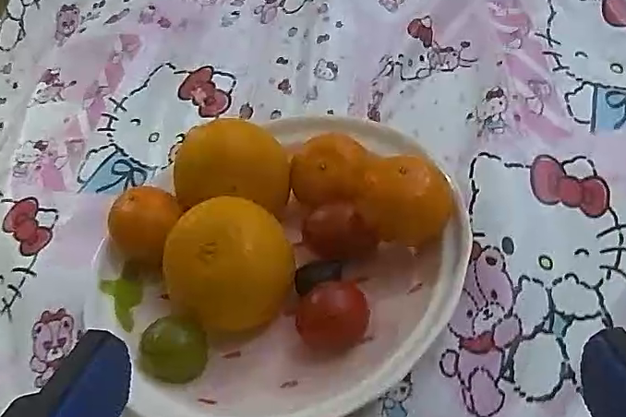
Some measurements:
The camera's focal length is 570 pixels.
is a 2 centimeters opening between the fingers too small for the red tomato at (333, 309)?

Yes

Toward the green fruit at (174, 346): must the red tomato at (333, 309) shift left or right in the frame?

Left

